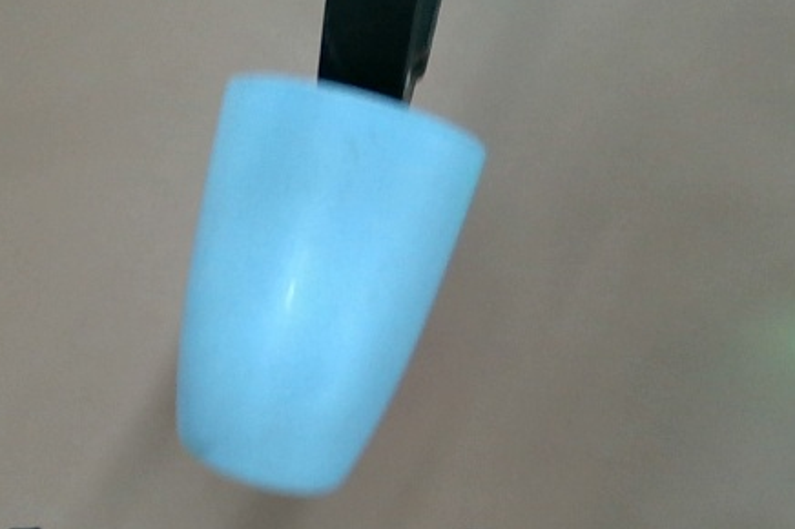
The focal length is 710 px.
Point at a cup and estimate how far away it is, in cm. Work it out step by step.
Position in the image: (338, 194)
Endpoints: (237, 480), (365, 94)
Size in pixels = √((365 - 237)² + (480 - 94)²) = 407 px
Physical size ≈ 13.1 cm
Depth = focal length · physical size / size in pixels = 710 · 13.1 / 407 = 22.9 cm
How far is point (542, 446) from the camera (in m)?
0.648
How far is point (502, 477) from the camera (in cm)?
63.7
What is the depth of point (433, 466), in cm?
63.2
